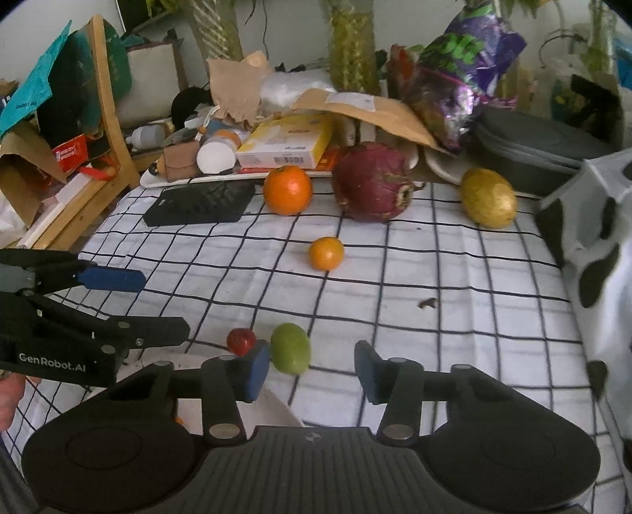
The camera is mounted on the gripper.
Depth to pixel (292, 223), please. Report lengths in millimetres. 297
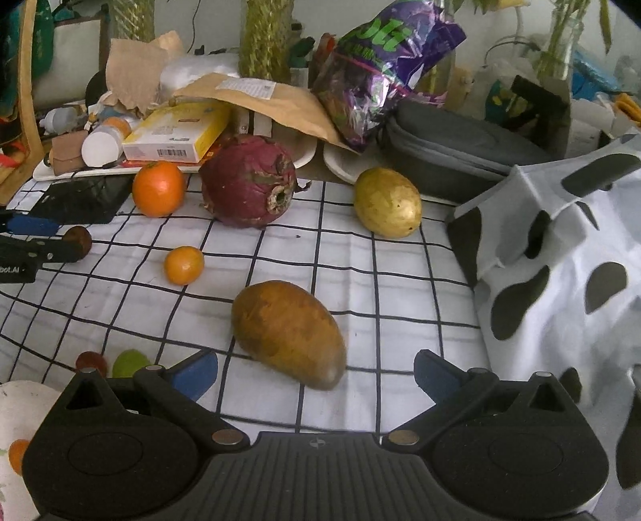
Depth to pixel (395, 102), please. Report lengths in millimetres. 278
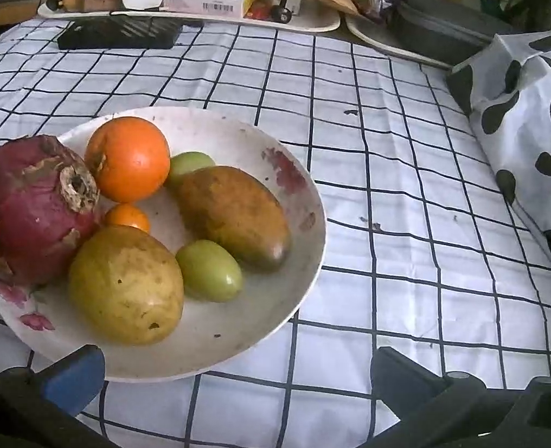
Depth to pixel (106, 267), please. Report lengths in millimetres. 165
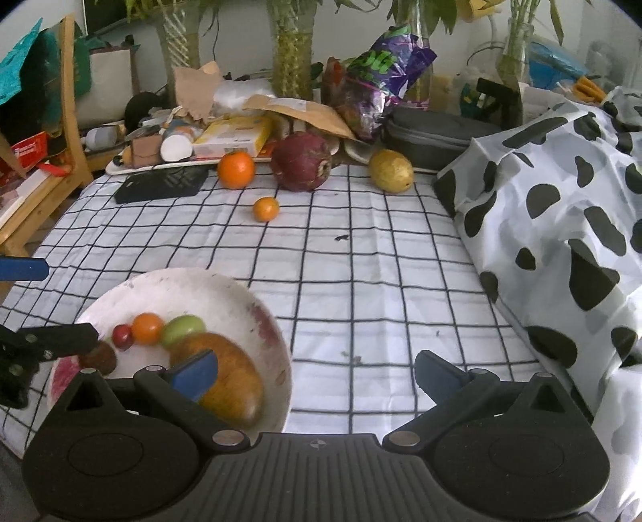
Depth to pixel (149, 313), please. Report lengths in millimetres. 216
